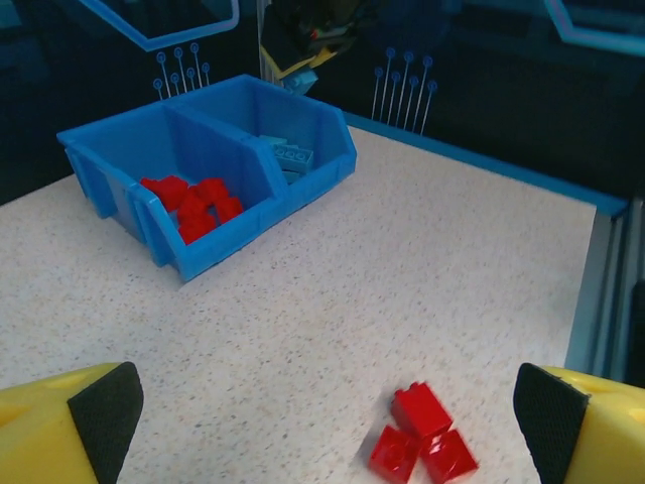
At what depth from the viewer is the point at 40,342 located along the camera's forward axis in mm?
383

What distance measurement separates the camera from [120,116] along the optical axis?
0.51 meters

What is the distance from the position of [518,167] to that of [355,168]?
29.7cm

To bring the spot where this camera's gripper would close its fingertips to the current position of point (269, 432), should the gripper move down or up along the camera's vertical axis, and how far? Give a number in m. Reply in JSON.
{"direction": "down", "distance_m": 0.127}

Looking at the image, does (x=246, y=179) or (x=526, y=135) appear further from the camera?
(x=526, y=135)

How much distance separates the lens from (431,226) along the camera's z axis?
545 mm

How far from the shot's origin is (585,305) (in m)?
0.46

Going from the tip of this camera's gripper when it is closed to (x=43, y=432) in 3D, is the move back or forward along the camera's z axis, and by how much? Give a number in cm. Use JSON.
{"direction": "back", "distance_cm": 3.0}

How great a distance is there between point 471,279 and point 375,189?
211 mm

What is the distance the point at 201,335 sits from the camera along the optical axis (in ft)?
1.31

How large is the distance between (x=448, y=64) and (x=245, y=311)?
547mm

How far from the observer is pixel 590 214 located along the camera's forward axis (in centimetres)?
58.2

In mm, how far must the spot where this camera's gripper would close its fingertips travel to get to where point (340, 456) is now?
265

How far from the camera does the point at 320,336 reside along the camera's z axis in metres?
0.40

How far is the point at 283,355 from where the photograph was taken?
0.39 meters

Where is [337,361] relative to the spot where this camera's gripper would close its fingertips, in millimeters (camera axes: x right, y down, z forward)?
(13, 83, 289)

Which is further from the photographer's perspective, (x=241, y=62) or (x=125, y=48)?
(x=241, y=62)

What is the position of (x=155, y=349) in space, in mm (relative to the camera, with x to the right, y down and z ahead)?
(-164, 106, 383)

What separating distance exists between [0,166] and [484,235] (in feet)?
2.19

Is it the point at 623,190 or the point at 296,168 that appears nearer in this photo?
the point at 296,168

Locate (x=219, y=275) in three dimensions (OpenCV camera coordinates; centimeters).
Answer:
(-12.1, 4.0, 46.0)

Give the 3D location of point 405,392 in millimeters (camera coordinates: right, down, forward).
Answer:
(70, 127, 329)

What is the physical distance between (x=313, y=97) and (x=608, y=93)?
0.54 metres

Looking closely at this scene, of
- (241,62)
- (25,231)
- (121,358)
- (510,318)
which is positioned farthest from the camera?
(241,62)

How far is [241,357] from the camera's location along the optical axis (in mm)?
382

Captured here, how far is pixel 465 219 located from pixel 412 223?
80mm

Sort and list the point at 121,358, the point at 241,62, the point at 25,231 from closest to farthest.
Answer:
the point at 121,358 → the point at 25,231 → the point at 241,62
